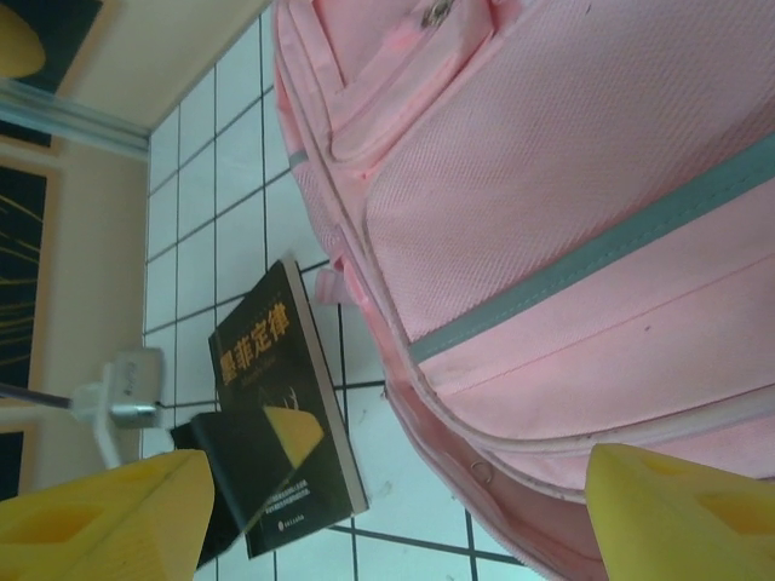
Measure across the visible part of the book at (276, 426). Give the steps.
True size ≈ 21.1 cm
Opposite edges: (240, 303), (308, 533)
Size in the image = sqrt((308 - 240)^2 + (533 - 303)^2) = 240 px
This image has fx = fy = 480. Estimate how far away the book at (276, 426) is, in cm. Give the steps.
Depth = focal length * true size / size in the image = 480 * 21.1 / 240 = 42.2 cm
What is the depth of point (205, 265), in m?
0.535
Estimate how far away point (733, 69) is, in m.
0.131
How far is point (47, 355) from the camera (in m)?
0.620
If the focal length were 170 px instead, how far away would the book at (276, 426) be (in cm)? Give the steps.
Depth = focal length * true size / size in the image = 170 * 21.1 / 240 = 14.9 cm
